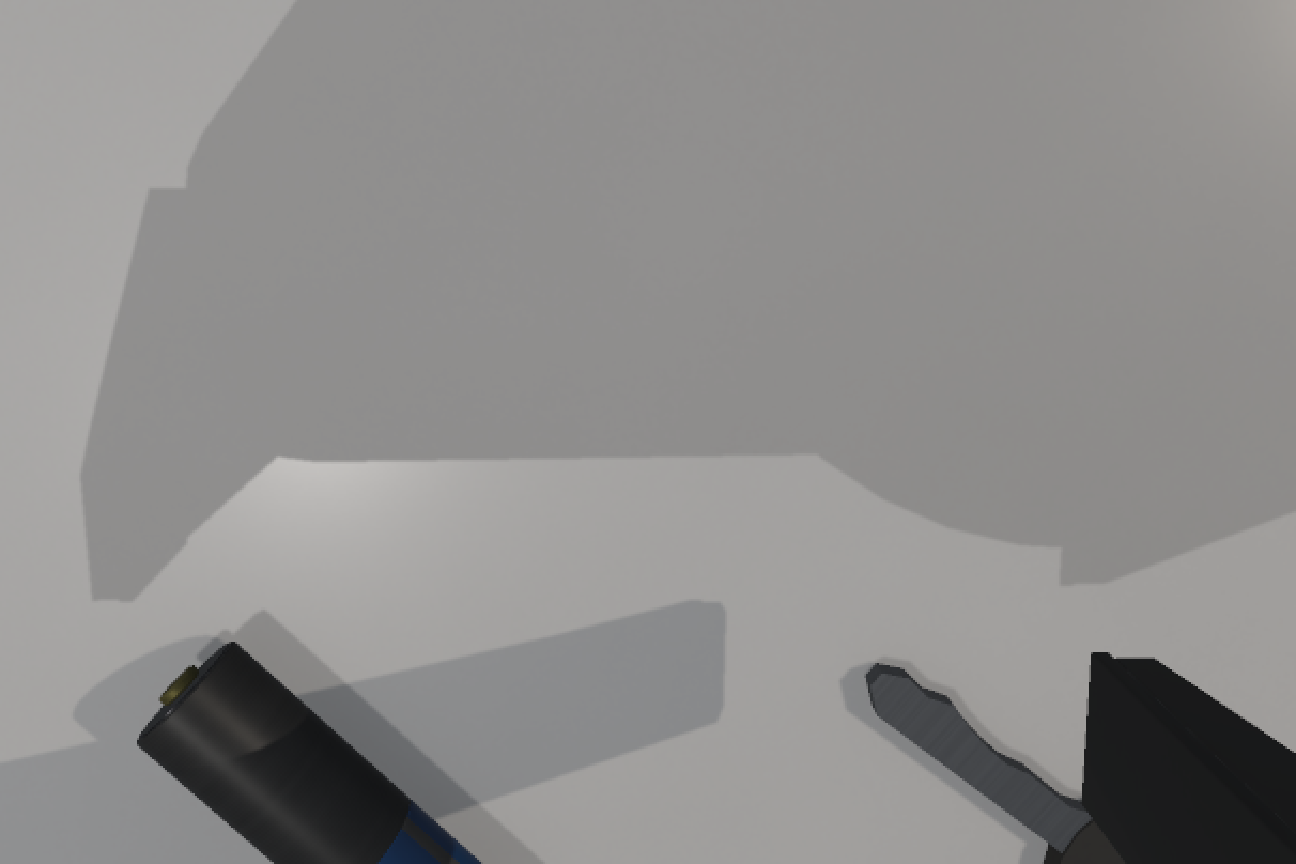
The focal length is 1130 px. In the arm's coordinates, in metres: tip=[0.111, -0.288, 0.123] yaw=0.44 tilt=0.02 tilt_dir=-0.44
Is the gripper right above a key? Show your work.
Key: pixel (989, 768)
Going straight down, the gripper lands at: (519, 587)
Error right in the picture ≈ 0.055 m
Error up in the picture ≈ -0.022 m
Picture right, in the arm's axes = (cos(yaw), sin(yaw)) = (cos(0.44), sin(0.44)) = (0.905, 0.426)
Picture up, in the arm's axes = (-sin(yaw), cos(yaw)) = (-0.426, 0.905)
Move = error right * picture right + error up * picture up = 0.055 * (0.905, 0.426) + (-0.022) * (-0.426, 0.905) = (0.059, 0.004) m
Goal = tip + move = (0.111, -0.288) + (0.059, 0.004) = (0.170, -0.284) m
Distance to move = sqrt(0.059^2 + 0.004^2) = 0.059 m
Lined up (within 0.02 m)? 0.059 >= 0.02, so no
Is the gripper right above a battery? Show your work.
Battery: pixel (285, 773)
Going straight down, the gripper lands at: (519, 587)
Error right in the picture ≈ -0.025 m
Error up in the picture ≈ -0.015 m
Picture right, in the arm's axes = (cos(yaw), sin(yaw)) = (cos(0.44), sin(0.44)) = (0.905, 0.426)
Picture up, in the arm's axes = (-sin(yaw), cos(yaw)) = (-0.426, 0.905)
Move = error right * picture right + error up * picture up = -0.025 * (0.905, 0.426) + (-0.015) * (-0.426, 0.905) = (-0.016, -0.024) m
Goal = tip + move = (0.111, -0.288) + (-0.016, -0.024) = (0.095, -0.312) m
Distance to move = sqrt((-0.016)^2 + (-0.024)^2) = 0.029 m
Lined up (within 0.02 m)? 0.029 >= 0.02, so no
